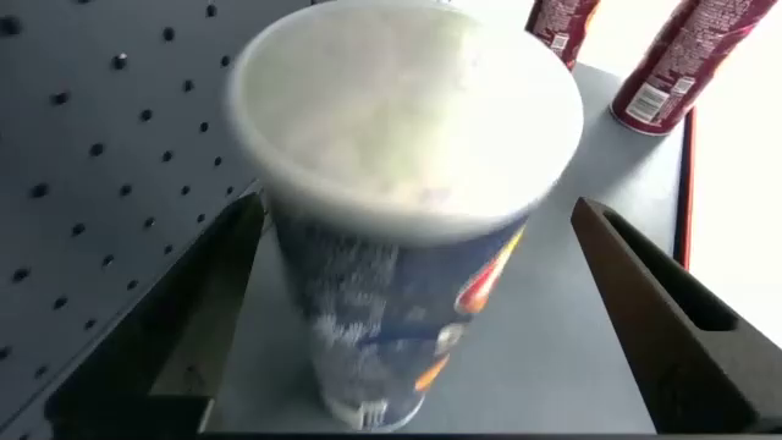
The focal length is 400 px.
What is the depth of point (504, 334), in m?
0.265
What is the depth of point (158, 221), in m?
0.217
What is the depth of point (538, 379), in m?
0.248
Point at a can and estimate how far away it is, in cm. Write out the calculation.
Position in the image: (706, 26)
Opposite edges: (660, 30), (714, 73)
Size in pixels = sqrt((714 - 660)^2 + (73 - 30)^2) = 69 px
Physical size: about 5.8 cm
Depth = focal length * physical size / size in pixels = 400 * 5.8 / 69 = 33.6 cm
